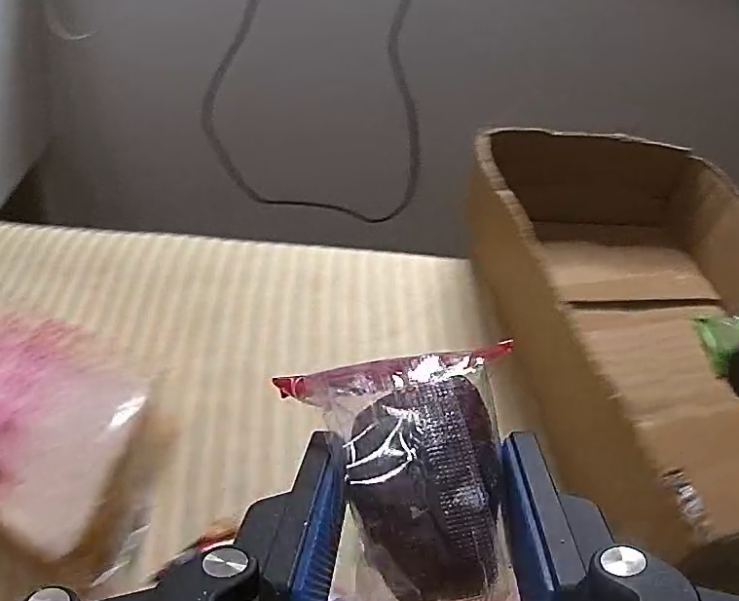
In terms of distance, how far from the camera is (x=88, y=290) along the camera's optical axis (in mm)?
277

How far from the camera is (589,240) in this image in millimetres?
362

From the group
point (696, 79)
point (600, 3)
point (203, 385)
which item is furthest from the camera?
point (696, 79)

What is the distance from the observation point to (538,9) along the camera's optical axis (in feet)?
1.707

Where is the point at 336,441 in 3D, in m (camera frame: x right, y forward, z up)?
(-0.007, 0.115, -0.028)

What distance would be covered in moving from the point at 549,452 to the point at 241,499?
13.2cm

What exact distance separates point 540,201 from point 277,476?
0.792 feet

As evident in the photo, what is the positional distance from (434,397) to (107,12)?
22.30 inches

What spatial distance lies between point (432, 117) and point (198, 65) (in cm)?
24.7

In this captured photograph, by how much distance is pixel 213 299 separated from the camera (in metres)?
0.286

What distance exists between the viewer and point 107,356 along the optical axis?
8.03 inches

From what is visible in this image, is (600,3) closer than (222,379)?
No

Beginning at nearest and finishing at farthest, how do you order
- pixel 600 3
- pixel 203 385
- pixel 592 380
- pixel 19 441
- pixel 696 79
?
pixel 19 441 → pixel 592 380 → pixel 203 385 → pixel 600 3 → pixel 696 79

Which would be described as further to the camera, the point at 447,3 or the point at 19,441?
the point at 447,3

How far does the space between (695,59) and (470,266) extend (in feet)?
1.433

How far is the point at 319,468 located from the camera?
107 millimetres

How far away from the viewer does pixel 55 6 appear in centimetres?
49.4

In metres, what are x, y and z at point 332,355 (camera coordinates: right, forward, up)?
(-0.017, 0.272, -0.025)

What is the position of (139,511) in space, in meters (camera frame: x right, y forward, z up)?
(-0.085, 0.198, -0.077)

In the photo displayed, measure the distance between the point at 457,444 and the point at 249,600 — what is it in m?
0.050

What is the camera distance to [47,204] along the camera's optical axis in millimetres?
657

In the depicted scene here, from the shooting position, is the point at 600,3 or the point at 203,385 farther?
the point at 600,3

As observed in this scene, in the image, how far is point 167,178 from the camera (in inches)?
24.95
